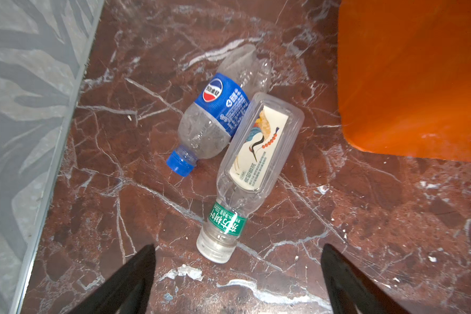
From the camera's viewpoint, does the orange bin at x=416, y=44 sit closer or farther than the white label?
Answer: closer
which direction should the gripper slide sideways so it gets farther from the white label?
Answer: left
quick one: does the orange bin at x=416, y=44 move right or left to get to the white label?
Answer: left
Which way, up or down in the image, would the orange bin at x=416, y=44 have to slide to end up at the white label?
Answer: down
